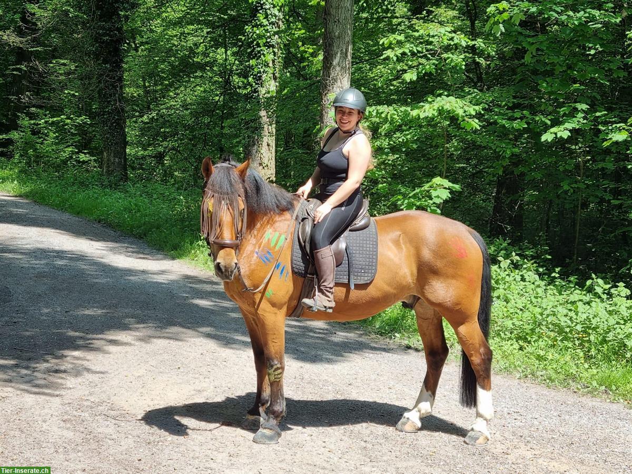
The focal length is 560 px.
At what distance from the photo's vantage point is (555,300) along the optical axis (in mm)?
7852

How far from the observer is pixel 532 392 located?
582 centimetres

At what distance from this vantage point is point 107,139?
59.9ft

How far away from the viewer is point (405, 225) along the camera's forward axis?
15.6 feet

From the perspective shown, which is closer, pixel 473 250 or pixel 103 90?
pixel 473 250

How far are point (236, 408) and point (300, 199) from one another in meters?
1.94

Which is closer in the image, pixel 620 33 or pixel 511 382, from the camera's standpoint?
pixel 511 382

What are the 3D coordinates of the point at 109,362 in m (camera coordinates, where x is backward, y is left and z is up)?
(-5.75, 2.12, -1.29)

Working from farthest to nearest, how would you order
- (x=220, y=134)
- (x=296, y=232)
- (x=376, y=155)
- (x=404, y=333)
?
1. (x=220, y=134)
2. (x=376, y=155)
3. (x=404, y=333)
4. (x=296, y=232)

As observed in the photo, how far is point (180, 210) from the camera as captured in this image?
1418 cm

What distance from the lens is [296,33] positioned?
14016 mm

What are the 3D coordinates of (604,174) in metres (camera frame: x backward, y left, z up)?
(-11.88, -6.13, 1.32)

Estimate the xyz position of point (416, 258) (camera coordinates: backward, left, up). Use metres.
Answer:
(-4.65, -0.83, -0.18)

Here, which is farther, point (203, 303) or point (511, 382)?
point (203, 303)

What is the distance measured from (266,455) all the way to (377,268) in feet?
5.46

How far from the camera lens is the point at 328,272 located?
14.1ft

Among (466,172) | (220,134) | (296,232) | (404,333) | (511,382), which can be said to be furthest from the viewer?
(220,134)

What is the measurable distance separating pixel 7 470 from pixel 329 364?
3595mm

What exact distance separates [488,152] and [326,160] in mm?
8910

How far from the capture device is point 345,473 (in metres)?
3.86

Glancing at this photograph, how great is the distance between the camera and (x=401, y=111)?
28.5 feet

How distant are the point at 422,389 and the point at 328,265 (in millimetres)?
1525

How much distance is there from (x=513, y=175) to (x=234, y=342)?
326 inches
